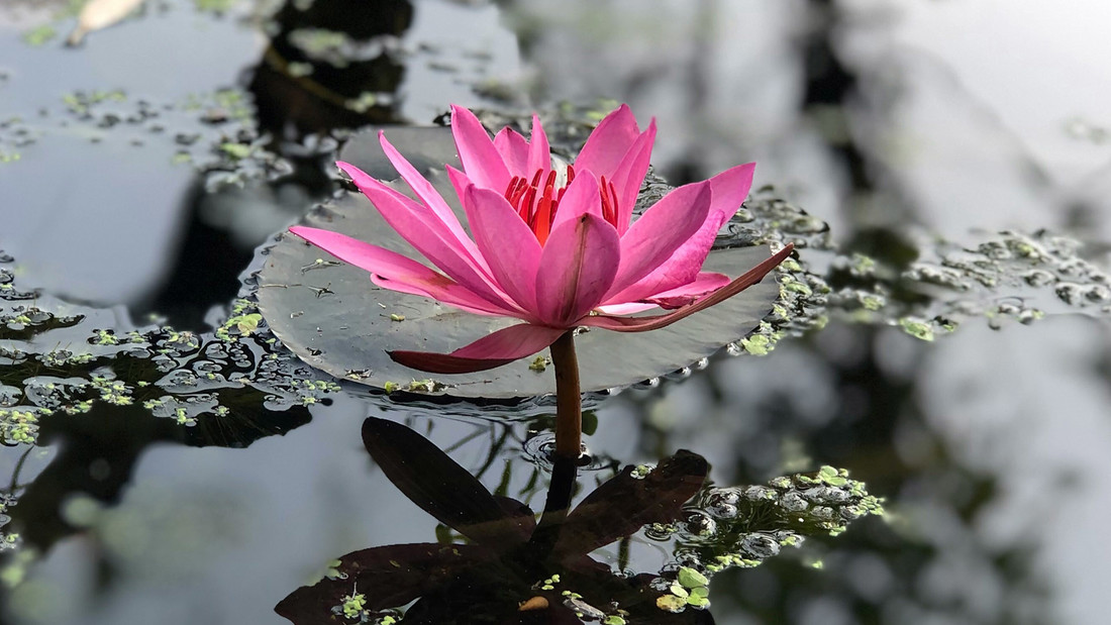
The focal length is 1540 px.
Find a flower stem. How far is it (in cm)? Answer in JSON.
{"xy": [567, 399], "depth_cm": 43.1}
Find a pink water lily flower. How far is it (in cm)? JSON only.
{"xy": [547, 238], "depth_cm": 39.3}
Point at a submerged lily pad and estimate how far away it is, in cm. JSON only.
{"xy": [399, 320], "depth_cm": 47.8}
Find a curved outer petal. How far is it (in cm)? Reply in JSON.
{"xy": [398, 271], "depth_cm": 41.1}
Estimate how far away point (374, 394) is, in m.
0.47
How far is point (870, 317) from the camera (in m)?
0.52
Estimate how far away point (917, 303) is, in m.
0.53
